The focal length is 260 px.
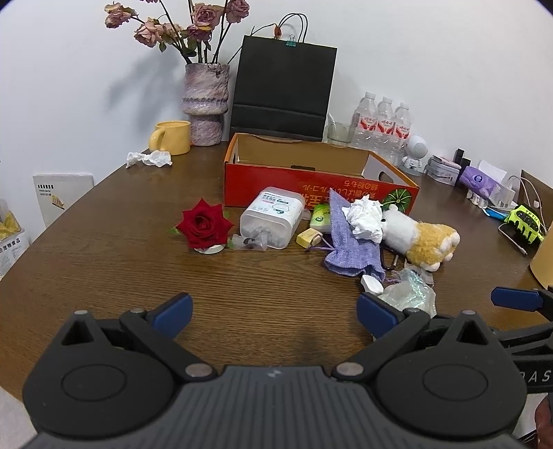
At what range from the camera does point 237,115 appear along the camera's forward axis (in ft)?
2.122

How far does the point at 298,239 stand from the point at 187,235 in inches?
5.50

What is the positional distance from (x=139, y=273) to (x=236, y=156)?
34.5cm

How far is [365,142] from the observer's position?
0.754m

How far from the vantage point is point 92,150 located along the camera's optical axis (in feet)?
2.568

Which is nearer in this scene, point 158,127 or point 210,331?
point 210,331

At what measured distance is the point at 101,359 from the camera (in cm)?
5.4

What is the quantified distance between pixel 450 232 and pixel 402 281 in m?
0.194

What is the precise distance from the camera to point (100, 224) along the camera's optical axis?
318 mm

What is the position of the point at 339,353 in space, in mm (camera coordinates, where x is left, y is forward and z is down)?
(-57, 205, 107)

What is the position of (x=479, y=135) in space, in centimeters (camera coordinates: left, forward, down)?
(-83.0, 74.8, -39.1)

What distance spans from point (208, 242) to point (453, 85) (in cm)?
98.2

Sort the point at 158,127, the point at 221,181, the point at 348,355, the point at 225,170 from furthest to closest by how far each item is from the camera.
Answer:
the point at 158,127 → the point at 221,181 → the point at 225,170 → the point at 348,355

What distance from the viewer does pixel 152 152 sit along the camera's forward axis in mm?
537

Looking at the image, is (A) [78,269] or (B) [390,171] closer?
(A) [78,269]

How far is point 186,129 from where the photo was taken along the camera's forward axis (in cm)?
59.5

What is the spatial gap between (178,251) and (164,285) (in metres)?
0.058

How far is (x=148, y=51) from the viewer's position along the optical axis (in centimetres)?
62.2

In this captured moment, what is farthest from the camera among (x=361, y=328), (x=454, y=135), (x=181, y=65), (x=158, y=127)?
(x=454, y=135)

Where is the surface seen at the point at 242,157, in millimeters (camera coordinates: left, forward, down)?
(77, 581, -171)

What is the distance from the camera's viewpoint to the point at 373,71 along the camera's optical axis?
2.198 ft

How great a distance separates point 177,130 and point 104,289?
0.475 meters
